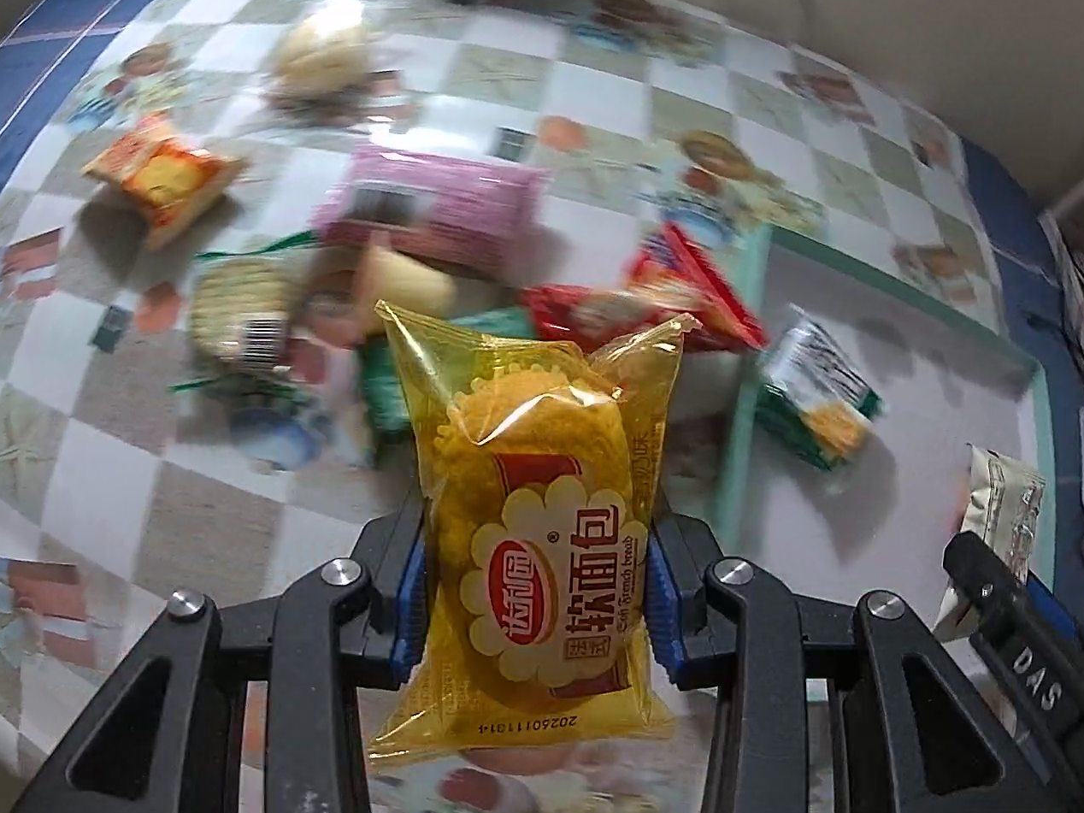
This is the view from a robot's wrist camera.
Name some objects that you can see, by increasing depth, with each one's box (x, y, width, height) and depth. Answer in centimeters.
- green snack packet: [360, 305, 178, 132], 19.7 cm
- orange snack bag: [83, 113, 164, 137], 21.3 cm
- green snack packet: [756, 307, 127, 164], 21.9 cm
- red snack bag: [522, 222, 245, 130], 22.0 cm
- pink snack package: [314, 144, 231, 133], 22.7 cm
- white tray: [707, 228, 348, 397], 27.2 cm

